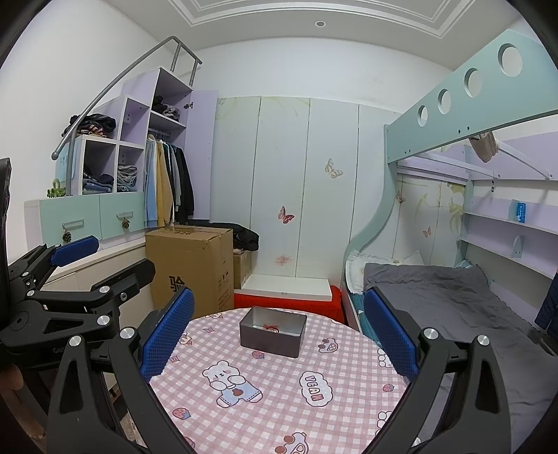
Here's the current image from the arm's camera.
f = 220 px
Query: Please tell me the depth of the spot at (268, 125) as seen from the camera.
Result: The spot at (268, 125) sits about 1576 millimetres away.
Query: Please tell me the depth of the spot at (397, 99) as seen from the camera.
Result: The spot at (397, 99) sits about 1408 millimetres away.
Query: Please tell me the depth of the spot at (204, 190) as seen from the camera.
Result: The spot at (204, 190) sits about 1647 millimetres away.
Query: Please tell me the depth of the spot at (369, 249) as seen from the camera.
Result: The spot at (369, 249) sits about 1608 millimetres away.
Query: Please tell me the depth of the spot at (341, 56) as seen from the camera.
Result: The spot at (341, 56) sits about 1406 millimetres away.
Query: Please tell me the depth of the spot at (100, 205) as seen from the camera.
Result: The spot at (100, 205) sits about 823 millimetres away.
